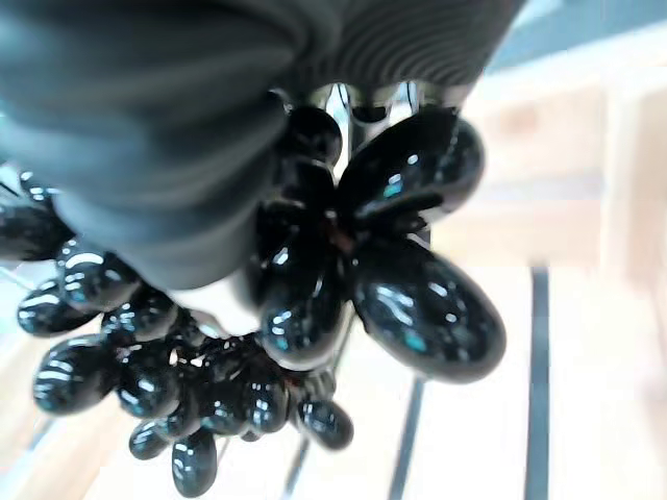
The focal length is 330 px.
Q: Is it pixel x=51, y=84 or pixel x=495, y=323 that's closer to the camera?
A: Pixel x=51, y=84
Q: Is it pixel x=455, y=310 or pixel x=117, y=54 that's closer to the camera?
A: Pixel x=117, y=54
Q: Is it pixel x=489, y=23 or pixel x=119, y=306 that's closer to the camera?
A: Pixel x=489, y=23
